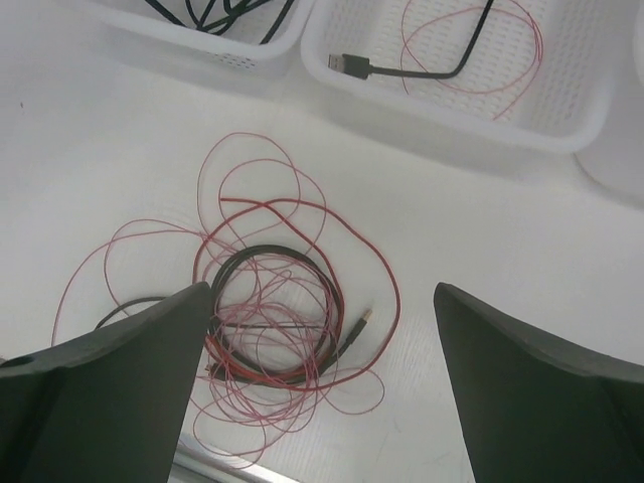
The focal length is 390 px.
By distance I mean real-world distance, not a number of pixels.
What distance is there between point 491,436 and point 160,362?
0.088 metres

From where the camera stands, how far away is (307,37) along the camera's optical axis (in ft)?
1.140

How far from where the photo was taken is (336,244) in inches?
16.43

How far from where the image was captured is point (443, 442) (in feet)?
1.239

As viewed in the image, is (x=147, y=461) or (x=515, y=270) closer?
(x=147, y=461)

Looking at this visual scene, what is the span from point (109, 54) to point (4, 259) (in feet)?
0.880

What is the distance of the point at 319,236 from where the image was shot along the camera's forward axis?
1.377ft

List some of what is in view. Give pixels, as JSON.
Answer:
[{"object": "coiled black cable", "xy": [260, 252]}]

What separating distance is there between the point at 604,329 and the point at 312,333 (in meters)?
0.291

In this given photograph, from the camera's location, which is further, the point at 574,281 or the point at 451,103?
the point at 451,103

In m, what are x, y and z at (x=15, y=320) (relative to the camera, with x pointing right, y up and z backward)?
(-0.336, -0.081, -0.425)

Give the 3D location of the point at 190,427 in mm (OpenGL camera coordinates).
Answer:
(-134, -183, -395)

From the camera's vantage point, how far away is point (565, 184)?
0.414 metres

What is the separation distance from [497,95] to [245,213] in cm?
30.8

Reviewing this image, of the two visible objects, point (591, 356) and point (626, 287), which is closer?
point (591, 356)

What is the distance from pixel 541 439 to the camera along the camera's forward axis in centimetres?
7.6

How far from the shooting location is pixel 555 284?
0.397 m

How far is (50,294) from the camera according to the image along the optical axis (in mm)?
427
